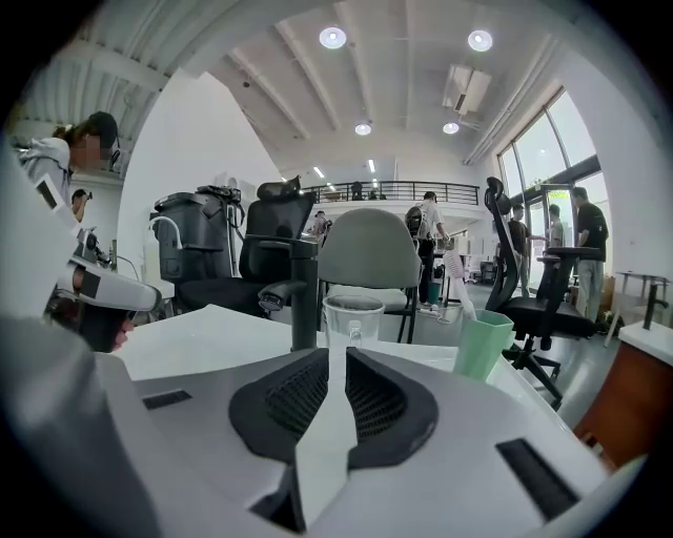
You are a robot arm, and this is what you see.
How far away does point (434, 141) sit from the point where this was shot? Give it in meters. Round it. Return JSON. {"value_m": 4.20}
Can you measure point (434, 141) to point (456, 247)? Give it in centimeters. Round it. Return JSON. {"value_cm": 516}
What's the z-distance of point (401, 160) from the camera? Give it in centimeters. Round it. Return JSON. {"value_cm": 480}
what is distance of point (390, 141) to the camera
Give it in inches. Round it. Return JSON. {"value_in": 181}
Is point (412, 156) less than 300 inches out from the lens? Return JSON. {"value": true}
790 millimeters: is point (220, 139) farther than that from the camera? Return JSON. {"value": true}
